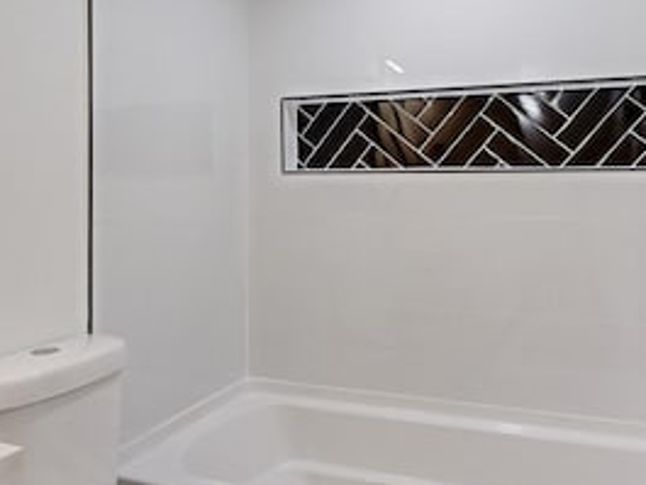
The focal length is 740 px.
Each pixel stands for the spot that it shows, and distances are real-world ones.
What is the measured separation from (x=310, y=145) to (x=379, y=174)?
0.94ft

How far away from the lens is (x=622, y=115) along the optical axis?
2575mm

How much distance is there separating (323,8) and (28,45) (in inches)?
55.7

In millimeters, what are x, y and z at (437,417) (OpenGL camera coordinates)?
(365, -592, -2733)

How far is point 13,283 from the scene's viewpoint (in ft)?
5.40

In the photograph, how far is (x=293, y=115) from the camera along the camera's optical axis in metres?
2.89

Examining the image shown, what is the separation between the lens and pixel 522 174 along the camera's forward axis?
8.79 feet

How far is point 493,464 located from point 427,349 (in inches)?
16.2

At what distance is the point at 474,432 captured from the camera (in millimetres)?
2648

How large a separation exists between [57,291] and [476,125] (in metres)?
1.57

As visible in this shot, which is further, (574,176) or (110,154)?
(574,176)

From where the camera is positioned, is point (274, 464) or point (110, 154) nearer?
point (110, 154)

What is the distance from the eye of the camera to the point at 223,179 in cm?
274

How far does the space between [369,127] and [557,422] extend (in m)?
1.16

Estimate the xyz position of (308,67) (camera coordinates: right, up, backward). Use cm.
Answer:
(-7, 68, -286)

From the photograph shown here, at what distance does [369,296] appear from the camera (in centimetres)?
283

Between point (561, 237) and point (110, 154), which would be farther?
point (561, 237)

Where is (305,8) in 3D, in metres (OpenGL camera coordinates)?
(-0.07, 0.91, -2.84)

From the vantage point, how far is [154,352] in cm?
229

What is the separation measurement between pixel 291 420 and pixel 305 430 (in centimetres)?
6

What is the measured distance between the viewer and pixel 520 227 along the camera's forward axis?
2.68m
